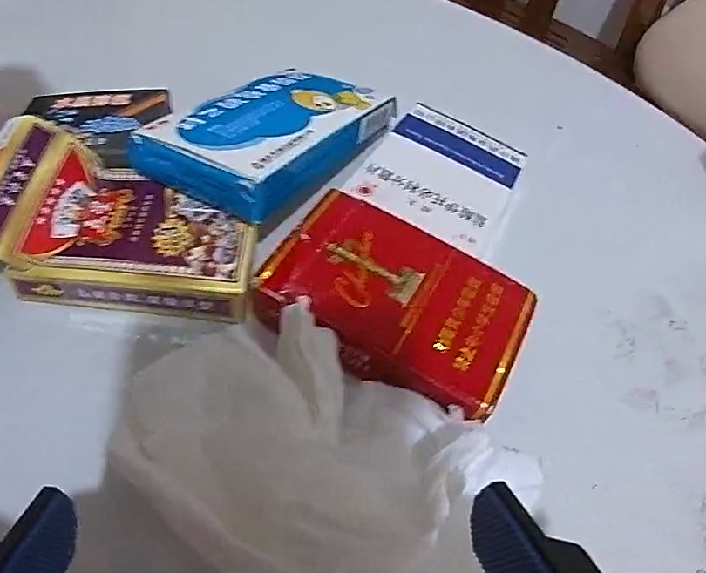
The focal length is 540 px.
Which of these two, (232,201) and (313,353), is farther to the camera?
(232,201)

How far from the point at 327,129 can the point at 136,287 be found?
0.095 metres

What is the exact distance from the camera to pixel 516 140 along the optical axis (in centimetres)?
28.7

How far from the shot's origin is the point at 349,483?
131mm

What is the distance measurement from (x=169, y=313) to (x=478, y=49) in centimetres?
29.8

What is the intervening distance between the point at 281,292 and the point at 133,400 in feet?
0.189

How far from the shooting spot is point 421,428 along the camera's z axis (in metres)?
0.157

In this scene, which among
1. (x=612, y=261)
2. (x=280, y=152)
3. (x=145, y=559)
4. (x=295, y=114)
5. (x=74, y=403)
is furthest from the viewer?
(x=612, y=261)

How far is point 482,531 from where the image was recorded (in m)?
0.104

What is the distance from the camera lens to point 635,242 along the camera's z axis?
0.253 metres

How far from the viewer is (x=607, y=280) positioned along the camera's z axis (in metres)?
0.232

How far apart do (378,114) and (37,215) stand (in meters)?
0.152

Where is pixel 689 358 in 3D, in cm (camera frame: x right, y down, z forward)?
(15.8, 2.8, 21.3)

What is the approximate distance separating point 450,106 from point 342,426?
213mm

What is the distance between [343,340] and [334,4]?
307 mm

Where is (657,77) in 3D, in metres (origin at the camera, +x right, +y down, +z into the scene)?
(0.584, -0.404, 0.842)

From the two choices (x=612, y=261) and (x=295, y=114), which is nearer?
(x=295, y=114)

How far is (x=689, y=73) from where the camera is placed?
79.8 centimetres

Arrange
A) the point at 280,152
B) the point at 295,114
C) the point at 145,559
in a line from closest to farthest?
1. the point at 145,559
2. the point at 280,152
3. the point at 295,114

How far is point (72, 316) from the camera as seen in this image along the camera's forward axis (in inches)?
7.07

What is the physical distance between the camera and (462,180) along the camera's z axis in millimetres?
223

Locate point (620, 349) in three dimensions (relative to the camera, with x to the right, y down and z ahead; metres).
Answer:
(0.115, 0.024, 0.209)

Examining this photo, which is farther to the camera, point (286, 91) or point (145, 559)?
point (286, 91)
